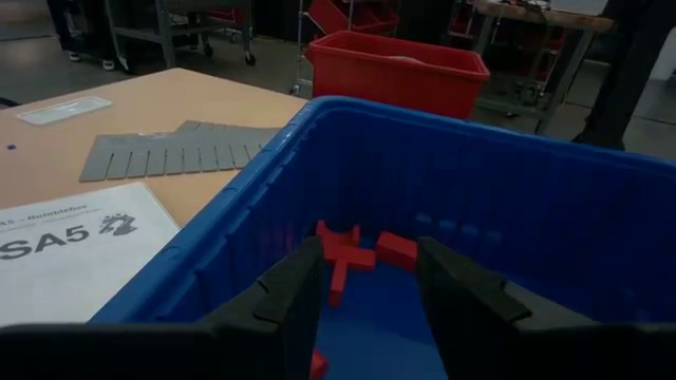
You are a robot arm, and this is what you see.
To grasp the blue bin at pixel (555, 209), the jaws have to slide right.
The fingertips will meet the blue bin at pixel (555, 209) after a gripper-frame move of 220 mm right, 86 mm down and 241 mm forward.
